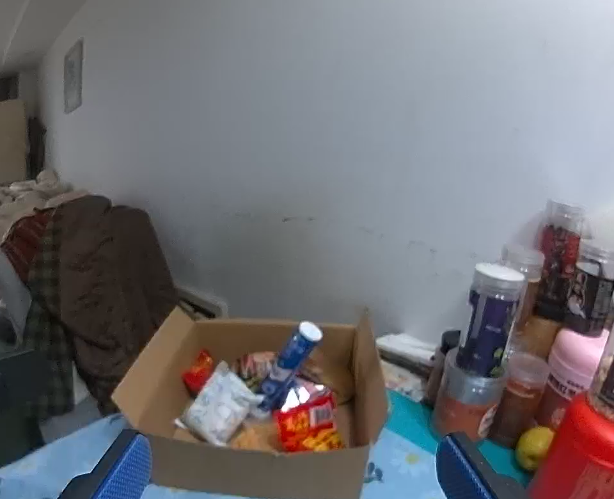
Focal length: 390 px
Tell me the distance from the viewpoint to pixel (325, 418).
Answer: ~0.41 metres
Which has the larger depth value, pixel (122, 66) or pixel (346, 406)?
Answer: pixel (122, 66)
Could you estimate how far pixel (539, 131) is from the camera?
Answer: ~0.48 metres
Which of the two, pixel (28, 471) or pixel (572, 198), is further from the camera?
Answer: pixel (572, 198)
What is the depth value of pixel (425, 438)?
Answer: ~0.44 metres
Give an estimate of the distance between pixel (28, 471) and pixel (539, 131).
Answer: ~0.80 metres
